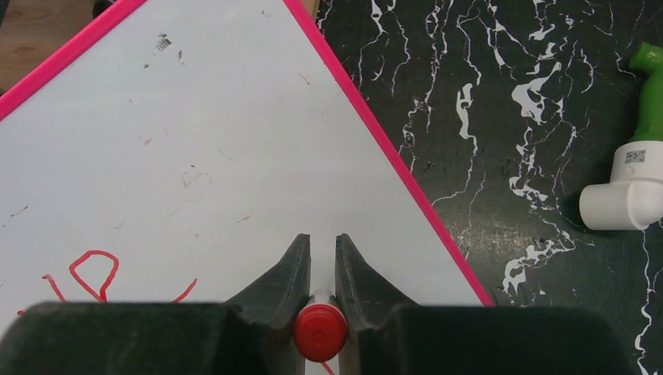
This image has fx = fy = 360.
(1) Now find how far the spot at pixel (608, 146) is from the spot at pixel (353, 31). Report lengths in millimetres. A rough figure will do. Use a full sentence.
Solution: The estimated distance from the spot at pixel (608, 146) to the spot at pixel (353, 31) is 247 millimeters.
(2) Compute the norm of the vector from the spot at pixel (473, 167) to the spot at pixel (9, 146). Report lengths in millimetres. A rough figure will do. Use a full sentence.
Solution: The spot at pixel (473, 167) and the spot at pixel (9, 146) sit about 301 millimeters from each other.
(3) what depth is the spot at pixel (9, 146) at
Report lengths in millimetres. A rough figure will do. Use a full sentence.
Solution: In this image, the depth of the spot at pixel (9, 146) is roughly 144 millimeters.
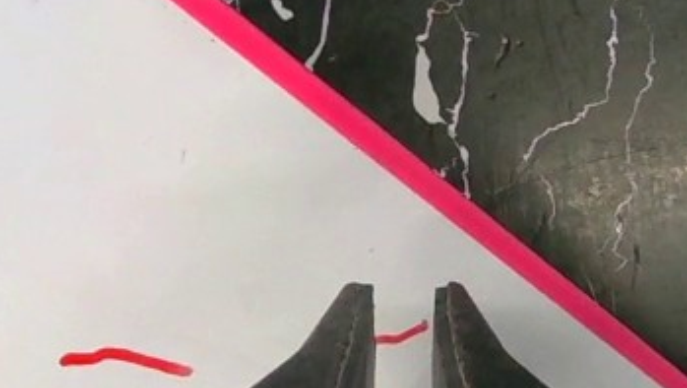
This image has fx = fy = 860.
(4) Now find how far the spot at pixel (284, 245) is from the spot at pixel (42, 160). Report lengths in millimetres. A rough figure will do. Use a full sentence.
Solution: The estimated distance from the spot at pixel (284, 245) to the spot at pixel (42, 160) is 46 millimeters.
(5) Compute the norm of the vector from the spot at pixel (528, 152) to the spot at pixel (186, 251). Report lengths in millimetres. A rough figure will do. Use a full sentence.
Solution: The spot at pixel (528, 152) and the spot at pixel (186, 251) sit about 142 millimeters from each other.
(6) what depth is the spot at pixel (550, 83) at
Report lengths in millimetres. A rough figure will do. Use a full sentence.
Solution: In this image, the depth of the spot at pixel (550, 83) is roughly 271 millimeters.
